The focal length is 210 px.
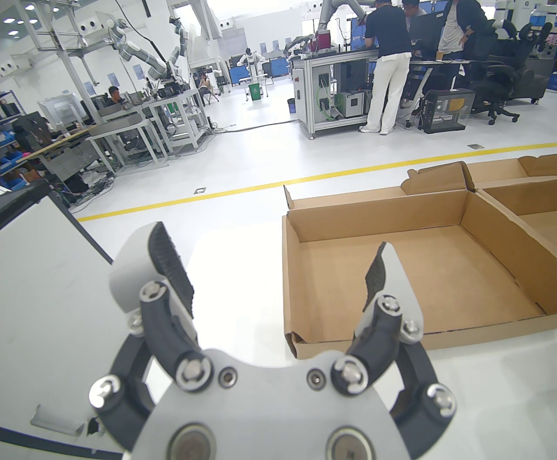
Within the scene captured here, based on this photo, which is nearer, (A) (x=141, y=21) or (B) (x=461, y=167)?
(B) (x=461, y=167)

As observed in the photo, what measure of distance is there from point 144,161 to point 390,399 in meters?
4.22

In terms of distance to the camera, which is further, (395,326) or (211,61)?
(211,61)

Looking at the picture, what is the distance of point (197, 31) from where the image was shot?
14.109 feet

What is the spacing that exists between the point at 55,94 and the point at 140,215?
3.48m

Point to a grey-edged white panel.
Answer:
[39, 270]

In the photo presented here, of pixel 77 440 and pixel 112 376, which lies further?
pixel 77 440

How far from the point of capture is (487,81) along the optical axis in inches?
90.00

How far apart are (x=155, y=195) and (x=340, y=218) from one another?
2610 millimetres

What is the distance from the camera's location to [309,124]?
111.47 inches

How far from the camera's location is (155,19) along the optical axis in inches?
127.47

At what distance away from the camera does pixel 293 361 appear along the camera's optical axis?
25.2cm

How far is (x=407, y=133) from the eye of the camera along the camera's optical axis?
2520 millimetres

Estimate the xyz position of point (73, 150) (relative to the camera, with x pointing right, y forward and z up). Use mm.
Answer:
(-2945, 2891, 1227)

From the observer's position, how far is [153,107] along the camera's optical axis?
3.09 metres

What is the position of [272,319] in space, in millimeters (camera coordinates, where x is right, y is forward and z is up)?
(1, 299, -126)

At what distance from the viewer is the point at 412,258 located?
1.066 ft

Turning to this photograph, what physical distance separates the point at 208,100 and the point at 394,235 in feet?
22.03
